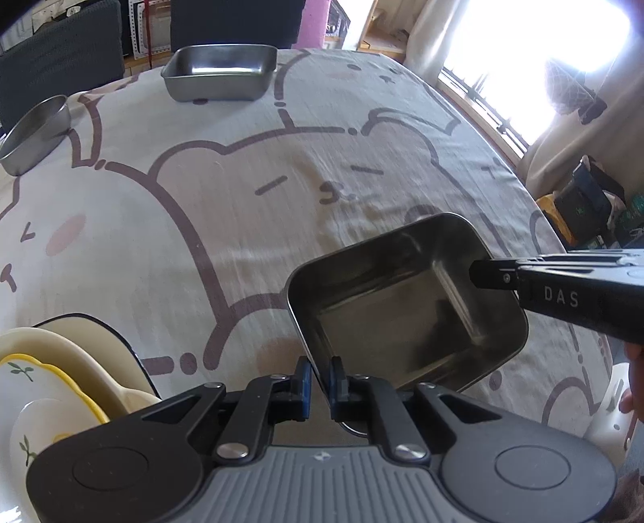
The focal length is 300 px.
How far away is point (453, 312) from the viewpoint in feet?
0.682

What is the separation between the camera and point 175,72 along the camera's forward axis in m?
0.270

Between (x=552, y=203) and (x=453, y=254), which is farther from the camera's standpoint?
(x=552, y=203)

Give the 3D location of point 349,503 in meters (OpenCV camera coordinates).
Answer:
(0.005, 0.037, 0.044)

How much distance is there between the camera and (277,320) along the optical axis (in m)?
0.210

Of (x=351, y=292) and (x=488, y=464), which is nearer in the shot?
(x=488, y=464)

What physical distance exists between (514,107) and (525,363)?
254.4cm

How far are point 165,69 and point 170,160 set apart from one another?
0.136 meters

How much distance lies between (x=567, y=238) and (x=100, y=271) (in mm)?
1911

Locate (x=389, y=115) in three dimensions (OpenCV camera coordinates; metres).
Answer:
(0.092, -0.240, 0.346)

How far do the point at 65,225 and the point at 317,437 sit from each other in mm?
281

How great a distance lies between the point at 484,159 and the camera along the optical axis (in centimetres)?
36.2

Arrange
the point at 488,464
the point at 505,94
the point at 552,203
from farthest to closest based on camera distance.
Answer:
the point at 505,94 > the point at 552,203 > the point at 488,464

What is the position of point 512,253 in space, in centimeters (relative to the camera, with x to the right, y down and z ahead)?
(22.3, -4.7, 29.6)

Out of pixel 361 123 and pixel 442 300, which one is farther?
pixel 361 123

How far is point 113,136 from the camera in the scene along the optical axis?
244mm

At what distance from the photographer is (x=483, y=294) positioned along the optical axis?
0.621ft

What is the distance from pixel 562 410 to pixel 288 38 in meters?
1.077

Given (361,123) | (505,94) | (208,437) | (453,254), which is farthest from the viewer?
(505,94)

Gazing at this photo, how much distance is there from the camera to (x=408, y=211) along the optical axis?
27.9 cm

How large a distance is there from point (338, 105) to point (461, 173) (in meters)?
0.179

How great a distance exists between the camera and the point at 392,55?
1892mm

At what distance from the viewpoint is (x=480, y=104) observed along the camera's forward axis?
1.931 meters
